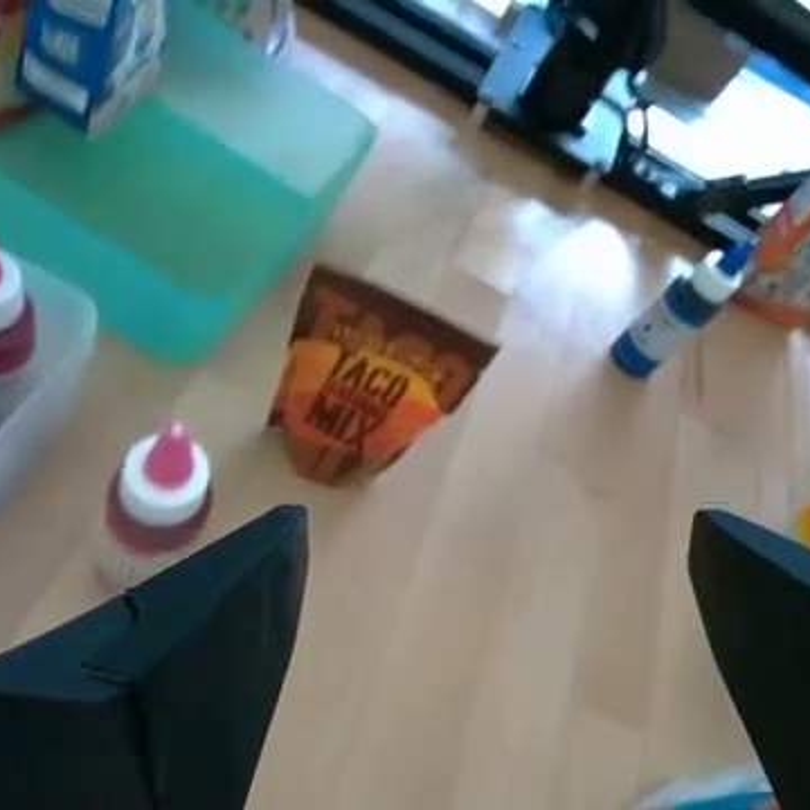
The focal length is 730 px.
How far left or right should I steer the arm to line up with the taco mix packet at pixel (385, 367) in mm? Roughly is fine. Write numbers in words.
Left: twenty-nine millimetres.
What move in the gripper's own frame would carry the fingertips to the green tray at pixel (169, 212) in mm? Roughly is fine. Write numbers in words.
Left: one hundred sixty-one millimetres; up: twenty-one millimetres; forward: three hundred thirty-five millimetres.
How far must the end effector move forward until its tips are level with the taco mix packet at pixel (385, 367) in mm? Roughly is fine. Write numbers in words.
One hundred ninety-seven millimetres.
